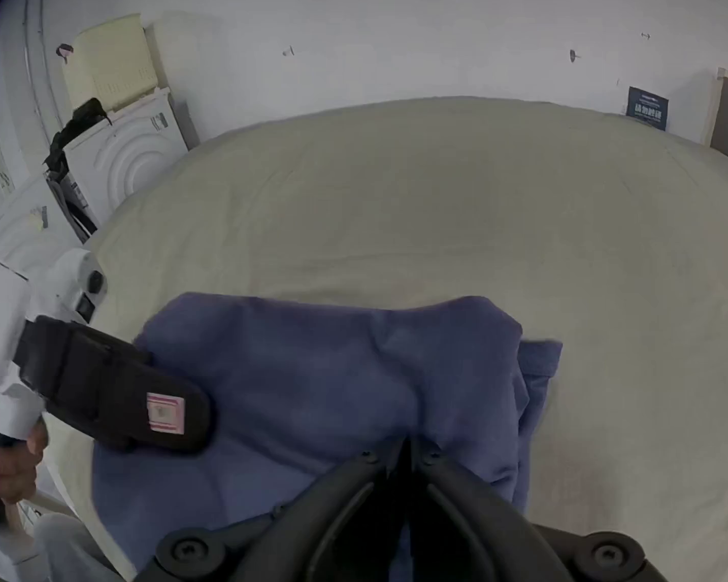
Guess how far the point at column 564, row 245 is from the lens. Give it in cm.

About 18.6 cm.

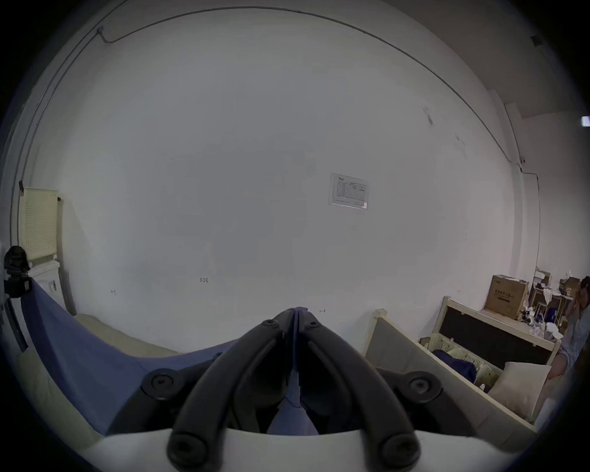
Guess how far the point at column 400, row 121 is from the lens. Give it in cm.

About 89.9 cm.

